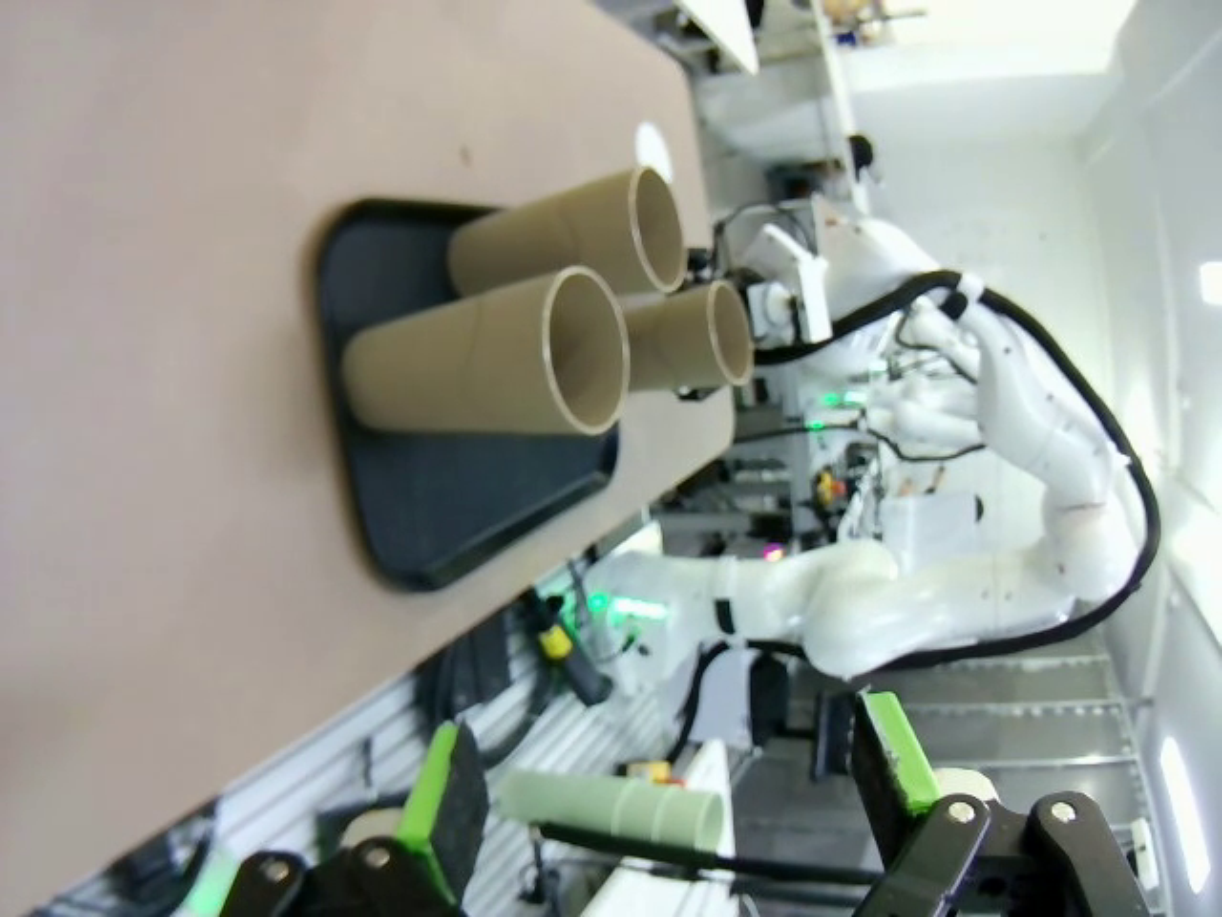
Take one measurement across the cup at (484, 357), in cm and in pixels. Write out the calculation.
Real span ≈ 7.2 cm
Edge pixels: (484, 293), (484, 430)
Span in the image = 430 − 293 = 137 px
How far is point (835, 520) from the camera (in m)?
2.343
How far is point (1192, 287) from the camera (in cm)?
256.0
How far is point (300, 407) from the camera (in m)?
0.377
